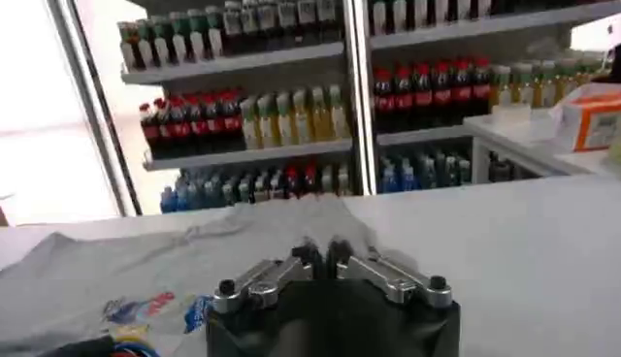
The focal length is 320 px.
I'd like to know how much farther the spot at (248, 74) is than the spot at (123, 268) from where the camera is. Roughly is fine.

Estimated 109 cm.

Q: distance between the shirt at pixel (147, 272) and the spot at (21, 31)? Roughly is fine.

That's roughly 231 cm.

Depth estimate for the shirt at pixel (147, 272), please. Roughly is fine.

Depth: 41 cm.

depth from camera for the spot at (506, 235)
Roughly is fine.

Somewhere near 38 cm.

